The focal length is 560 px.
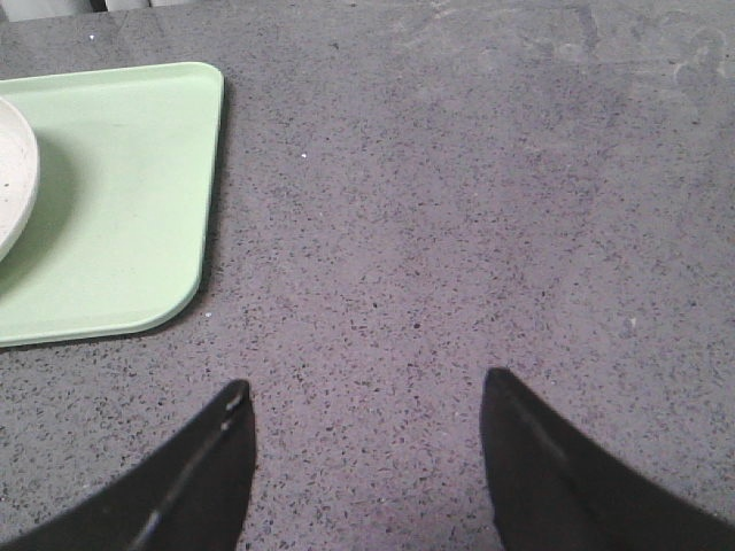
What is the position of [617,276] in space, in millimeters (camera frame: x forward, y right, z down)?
(322, 143, 8)

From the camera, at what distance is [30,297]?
33.4 centimetres

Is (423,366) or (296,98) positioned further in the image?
(296,98)

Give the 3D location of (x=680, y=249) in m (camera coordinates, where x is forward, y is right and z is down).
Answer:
(0.332, 0.184, -0.007)

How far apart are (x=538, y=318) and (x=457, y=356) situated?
0.051m

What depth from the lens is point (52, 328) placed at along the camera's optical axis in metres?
0.317

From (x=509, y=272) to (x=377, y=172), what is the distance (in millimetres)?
120

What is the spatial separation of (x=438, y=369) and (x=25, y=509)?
7.94 inches

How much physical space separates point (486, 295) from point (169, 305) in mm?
176

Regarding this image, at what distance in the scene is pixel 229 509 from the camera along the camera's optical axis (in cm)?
9.2

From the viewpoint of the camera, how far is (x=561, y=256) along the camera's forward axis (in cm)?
33.4

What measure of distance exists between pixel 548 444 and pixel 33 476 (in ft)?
0.878

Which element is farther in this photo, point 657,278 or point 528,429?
point 657,278

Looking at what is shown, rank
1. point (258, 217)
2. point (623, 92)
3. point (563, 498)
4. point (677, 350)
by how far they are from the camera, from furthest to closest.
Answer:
point (623, 92), point (258, 217), point (677, 350), point (563, 498)

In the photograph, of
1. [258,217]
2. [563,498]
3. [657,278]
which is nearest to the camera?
[563,498]

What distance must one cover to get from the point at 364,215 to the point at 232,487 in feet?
0.918

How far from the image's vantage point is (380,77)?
18.45 inches

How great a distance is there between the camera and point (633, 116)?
0.415 metres

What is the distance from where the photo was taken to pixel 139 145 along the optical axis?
0.423 metres

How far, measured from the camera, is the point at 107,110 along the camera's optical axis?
45.6cm

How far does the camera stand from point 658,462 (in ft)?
0.835

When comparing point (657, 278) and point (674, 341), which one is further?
point (657, 278)

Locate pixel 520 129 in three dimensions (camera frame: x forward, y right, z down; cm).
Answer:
(41.4, 11.4, -9.7)
